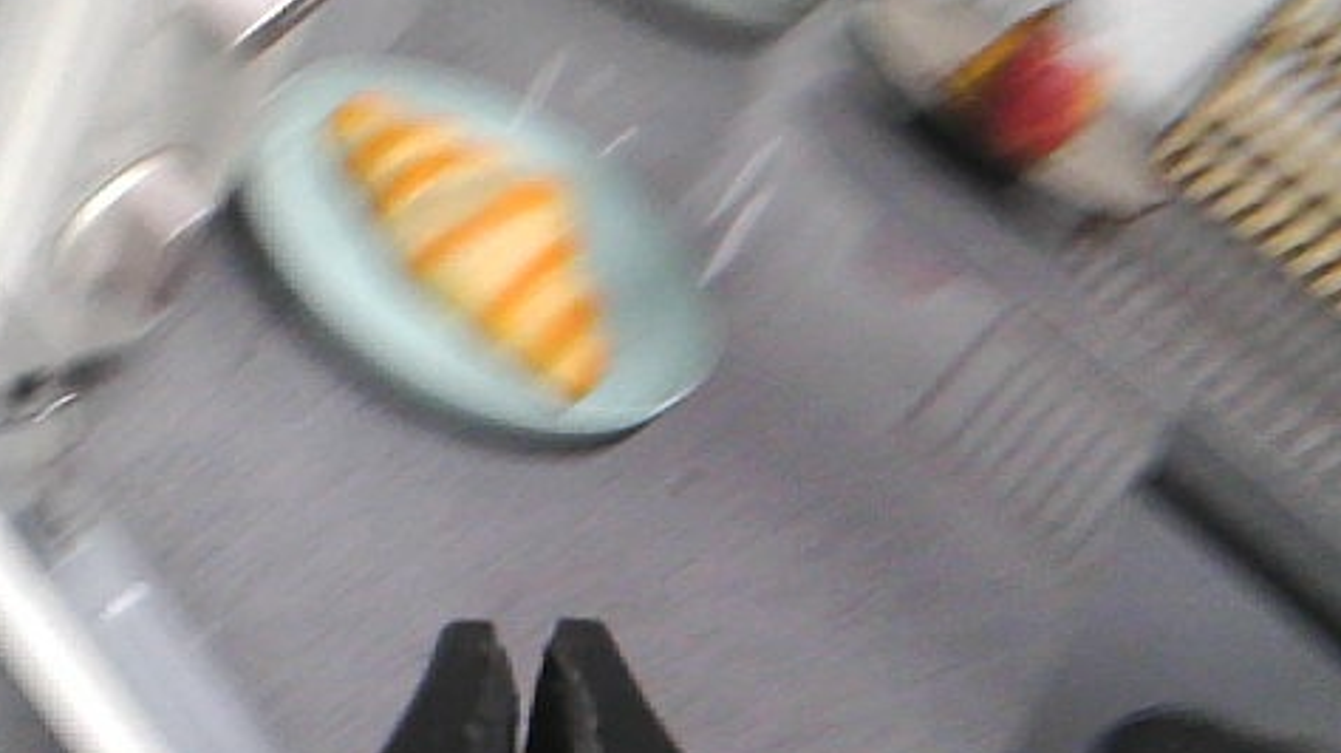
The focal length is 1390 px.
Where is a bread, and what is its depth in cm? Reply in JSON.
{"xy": [482, 227], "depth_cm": 51.6}
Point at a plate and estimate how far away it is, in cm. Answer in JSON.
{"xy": [332, 256], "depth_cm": 51.4}
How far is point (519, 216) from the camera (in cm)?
52.2
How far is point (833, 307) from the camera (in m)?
0.684
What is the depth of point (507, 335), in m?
0.511
